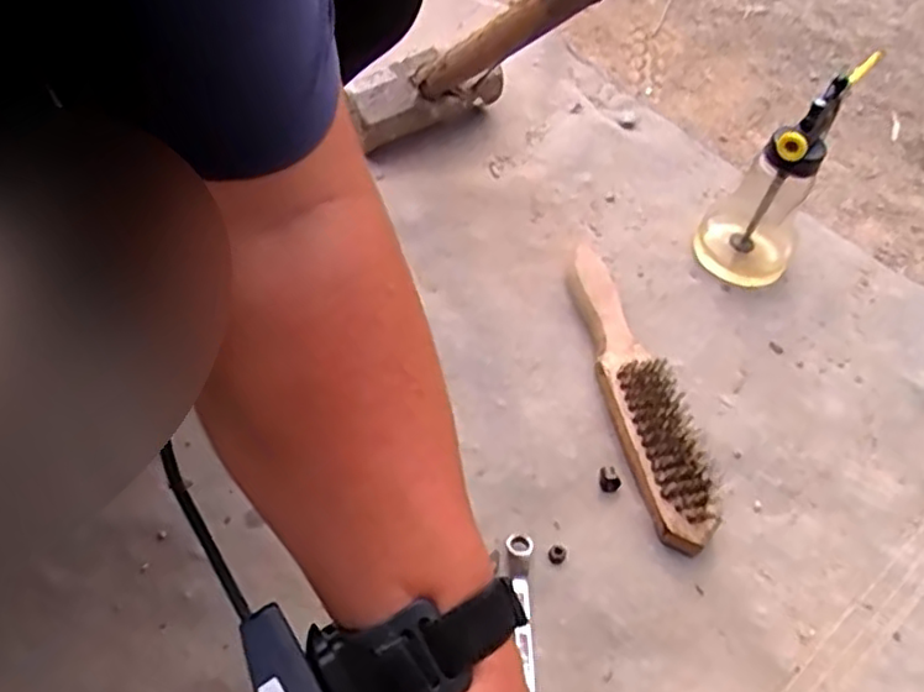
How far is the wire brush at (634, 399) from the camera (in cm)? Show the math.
Opposite edges: (580, 246), (704, 547)
True span across the line of sight ≈ 24.1 cm
Span in pixels = sqrt((704 - 580)^2 + (547 - 246)^2) = 326 px
Focal length ≈ 770 px
Distance from the camera = focal length * true span / span in pixels = 770 * 24.1 / 326 = 56.9 cm
